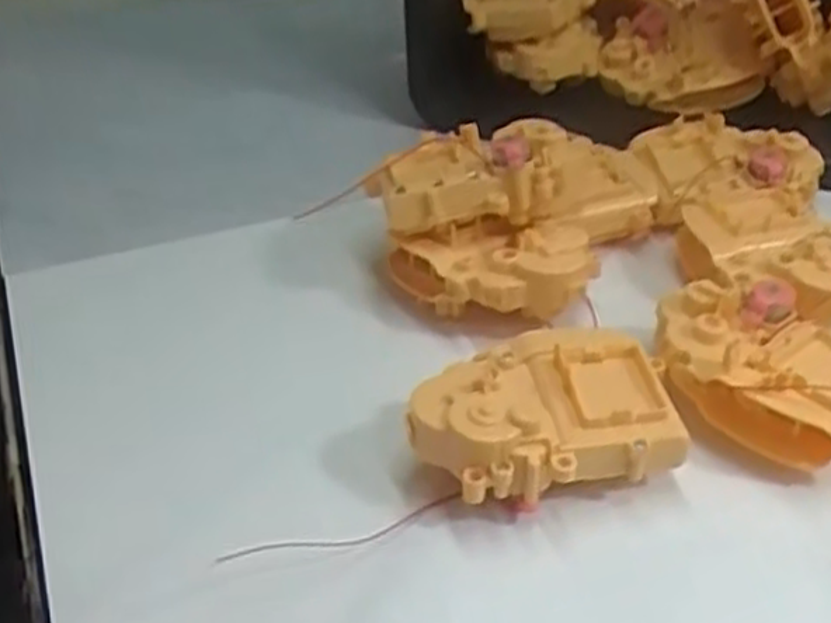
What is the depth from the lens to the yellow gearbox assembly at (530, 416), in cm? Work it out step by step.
Edges: (410, 445), (664, 389)
Physical span across the line of sight ≈ 9.7 cm
Span in pixels = √((664 - 410)² + (445 - 389)²) = 260 px
Focal length ≈ 1000 px
Distance from the camera = focal length · physical span / span in pixels = 1000 · 9.7 / 260 = 37.3 cm
